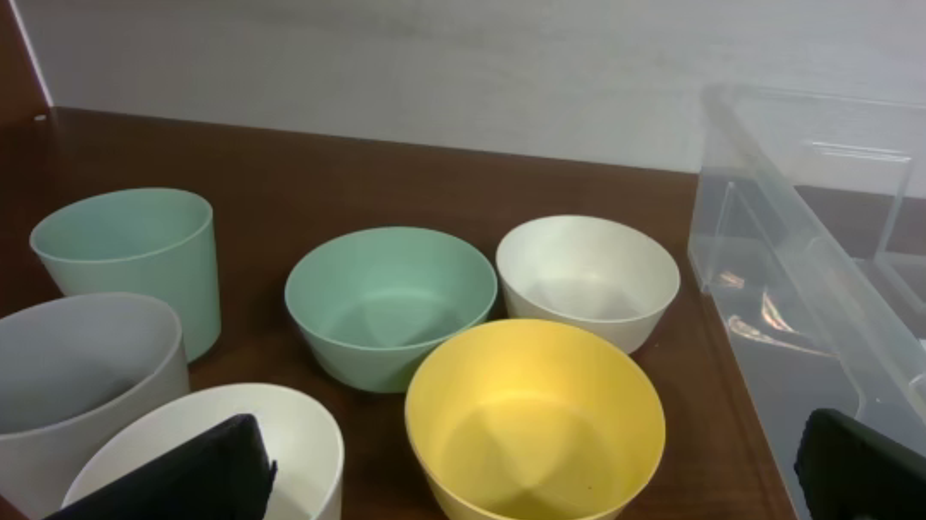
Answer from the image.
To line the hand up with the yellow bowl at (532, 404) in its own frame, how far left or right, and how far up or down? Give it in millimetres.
Left: 4 millimetres, then down: 142 millimetres
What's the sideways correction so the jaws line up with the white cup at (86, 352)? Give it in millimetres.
Left: 196 millimetres
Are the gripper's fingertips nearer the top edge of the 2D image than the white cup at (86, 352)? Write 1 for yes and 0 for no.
0
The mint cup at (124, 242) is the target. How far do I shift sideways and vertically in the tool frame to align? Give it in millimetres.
Left: 235 millimetres, then down: 64 millimetres
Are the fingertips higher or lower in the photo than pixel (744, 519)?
Higher
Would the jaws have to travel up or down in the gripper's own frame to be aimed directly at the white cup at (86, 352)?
Down
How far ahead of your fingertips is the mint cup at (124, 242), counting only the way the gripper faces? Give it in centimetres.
20.9 centimetres
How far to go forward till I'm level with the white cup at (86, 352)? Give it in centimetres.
12.2 centimetres
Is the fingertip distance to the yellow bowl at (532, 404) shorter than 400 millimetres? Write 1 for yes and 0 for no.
1
